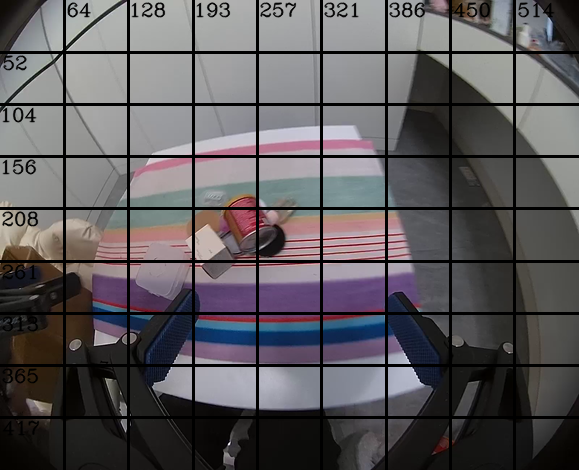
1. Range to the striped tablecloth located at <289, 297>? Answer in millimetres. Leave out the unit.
292
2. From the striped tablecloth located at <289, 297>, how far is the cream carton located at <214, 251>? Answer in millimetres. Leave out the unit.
118
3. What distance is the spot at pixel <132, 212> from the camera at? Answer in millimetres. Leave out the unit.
402
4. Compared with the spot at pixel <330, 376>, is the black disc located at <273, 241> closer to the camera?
No.
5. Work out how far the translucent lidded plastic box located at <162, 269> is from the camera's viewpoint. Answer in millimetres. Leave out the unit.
298
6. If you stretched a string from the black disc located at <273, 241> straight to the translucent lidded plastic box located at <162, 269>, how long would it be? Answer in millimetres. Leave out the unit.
181
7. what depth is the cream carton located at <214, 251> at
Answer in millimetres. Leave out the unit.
280
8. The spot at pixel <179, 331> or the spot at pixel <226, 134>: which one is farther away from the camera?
spot at pixel <226, 134>
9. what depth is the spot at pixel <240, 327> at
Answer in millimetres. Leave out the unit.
275
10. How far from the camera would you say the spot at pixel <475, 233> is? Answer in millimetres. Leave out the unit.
789
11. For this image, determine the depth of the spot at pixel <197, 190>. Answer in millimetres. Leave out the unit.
412
